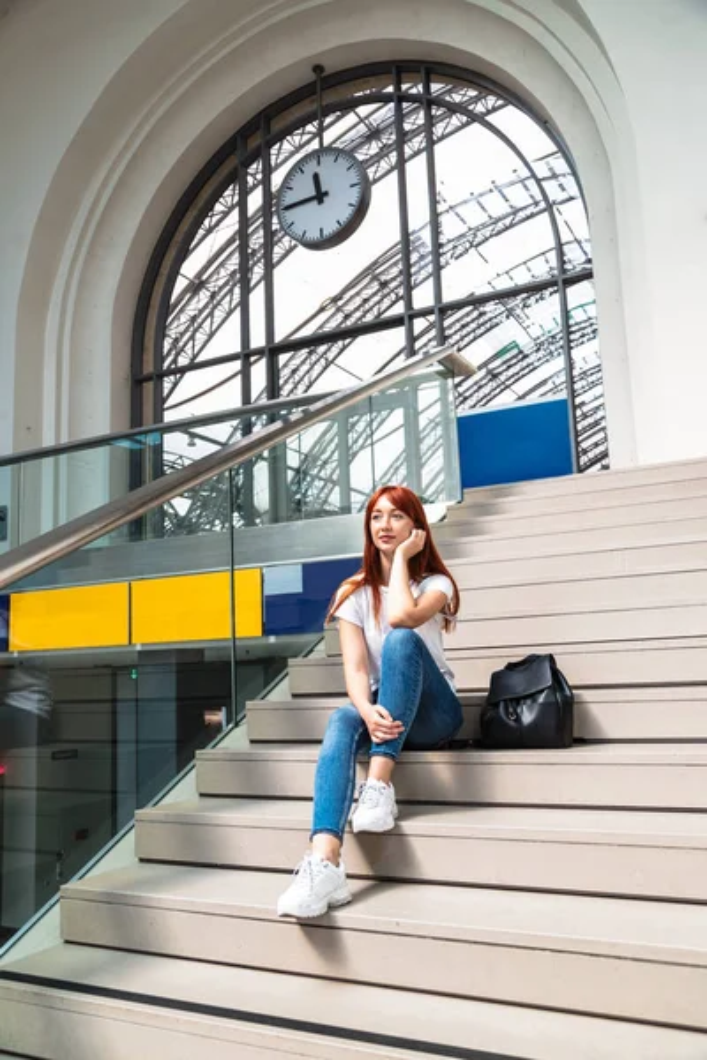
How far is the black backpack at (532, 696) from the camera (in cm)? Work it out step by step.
Edges: (531, 654), (531, 749)
Real size: about 25.4 cm
Size in the image = 749 - 654 = 95 px
Focal length: about 890 px
Depth = focal length * real size / size in the image = 890 * 25.4 / 95 = 238.0 cm
